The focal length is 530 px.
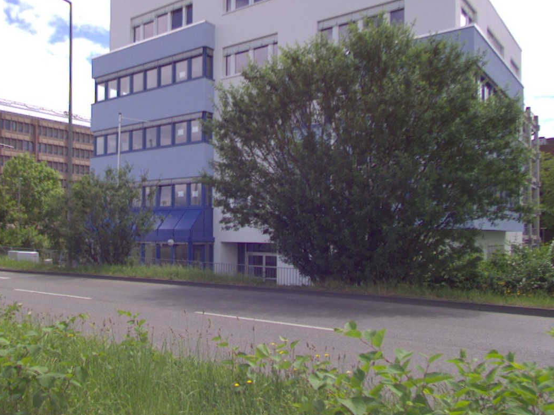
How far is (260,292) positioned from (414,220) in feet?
12.4

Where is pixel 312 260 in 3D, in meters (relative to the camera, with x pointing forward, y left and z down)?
(12.62, -0.78, 1.21)

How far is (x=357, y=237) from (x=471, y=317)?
3.47 m

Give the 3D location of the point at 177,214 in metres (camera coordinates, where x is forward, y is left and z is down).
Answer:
(30.47, 5.81, 0.41)

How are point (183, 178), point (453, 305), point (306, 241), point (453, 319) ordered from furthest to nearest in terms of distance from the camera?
point (183, 178) → point (306, 241) → point (453, 305) → point (453, 319)

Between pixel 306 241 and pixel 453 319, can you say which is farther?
pixel 306 241

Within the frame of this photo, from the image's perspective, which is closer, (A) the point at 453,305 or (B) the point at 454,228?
(A) the point at 453,305

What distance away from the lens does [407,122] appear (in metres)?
11.5

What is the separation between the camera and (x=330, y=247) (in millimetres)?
12898

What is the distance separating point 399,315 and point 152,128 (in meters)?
25.4

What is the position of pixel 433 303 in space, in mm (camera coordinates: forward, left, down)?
(10787, -2918, 1791)

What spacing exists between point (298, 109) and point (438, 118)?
3033 mm

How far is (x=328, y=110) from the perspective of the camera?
41.7ft

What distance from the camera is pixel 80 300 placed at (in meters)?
11.2

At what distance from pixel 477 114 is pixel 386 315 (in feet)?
14.1

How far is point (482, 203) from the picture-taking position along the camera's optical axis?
12.8 metres

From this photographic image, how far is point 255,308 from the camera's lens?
10.4 m

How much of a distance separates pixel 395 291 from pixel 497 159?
323 centimetres

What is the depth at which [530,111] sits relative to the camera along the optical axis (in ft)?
38.0

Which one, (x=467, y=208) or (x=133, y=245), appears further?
(x=133, y=245)

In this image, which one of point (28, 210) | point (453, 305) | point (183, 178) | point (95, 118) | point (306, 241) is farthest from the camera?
point (28, 210)

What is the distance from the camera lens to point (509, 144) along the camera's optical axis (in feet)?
36.5

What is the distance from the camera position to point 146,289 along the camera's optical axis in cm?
1341
